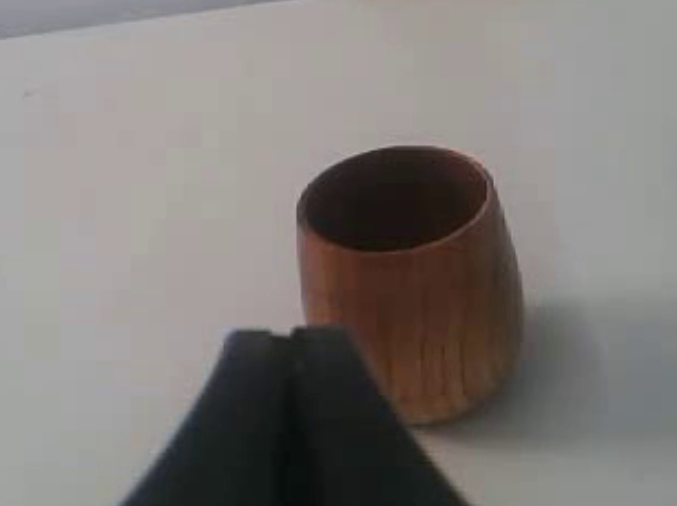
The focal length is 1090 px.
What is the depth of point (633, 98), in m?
0.523
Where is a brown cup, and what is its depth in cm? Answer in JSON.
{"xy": [408, 259], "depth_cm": 31.9}
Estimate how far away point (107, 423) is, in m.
0.389
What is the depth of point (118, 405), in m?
0.397
